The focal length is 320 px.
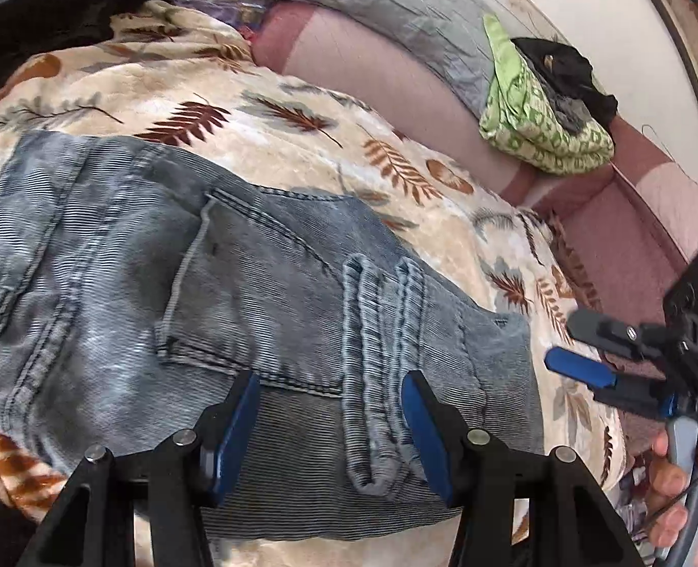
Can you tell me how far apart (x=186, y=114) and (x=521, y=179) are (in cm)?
81.0

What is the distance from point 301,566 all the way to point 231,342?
12.3 cm

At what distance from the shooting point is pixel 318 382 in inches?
5.88

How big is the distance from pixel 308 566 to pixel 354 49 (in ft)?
2.476

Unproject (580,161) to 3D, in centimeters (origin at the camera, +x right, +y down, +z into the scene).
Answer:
(64.9, -34.5, 64.8)

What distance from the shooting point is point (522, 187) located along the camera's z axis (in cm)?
76.1

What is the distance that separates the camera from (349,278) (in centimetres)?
21.5

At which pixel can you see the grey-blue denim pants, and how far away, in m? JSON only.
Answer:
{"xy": [227, 292], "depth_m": 0.135}

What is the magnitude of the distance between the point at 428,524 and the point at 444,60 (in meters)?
0.756

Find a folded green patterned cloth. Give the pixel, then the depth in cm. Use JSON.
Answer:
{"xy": [534, 115], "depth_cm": 51.9}

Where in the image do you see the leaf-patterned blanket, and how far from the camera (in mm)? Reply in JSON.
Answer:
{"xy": [310, 115], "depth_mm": 410}

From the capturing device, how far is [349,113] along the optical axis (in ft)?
1.617

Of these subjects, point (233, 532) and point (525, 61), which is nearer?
point (233, 532)

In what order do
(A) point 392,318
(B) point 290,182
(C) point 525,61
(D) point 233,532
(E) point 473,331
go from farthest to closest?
(C) point 525,61, (B) point 290,182, (E) point 473,331, (A) point 392,318, (D) point 233,532

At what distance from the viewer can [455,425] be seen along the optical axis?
0.082m

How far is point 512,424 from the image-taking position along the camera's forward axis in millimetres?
187

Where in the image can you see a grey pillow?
[380, 2]

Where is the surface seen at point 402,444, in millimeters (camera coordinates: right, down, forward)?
(28, 79, 140)

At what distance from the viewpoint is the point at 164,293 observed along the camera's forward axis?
0.355 ft

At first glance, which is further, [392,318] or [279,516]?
[392,318]

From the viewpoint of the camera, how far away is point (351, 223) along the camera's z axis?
254 millimetres
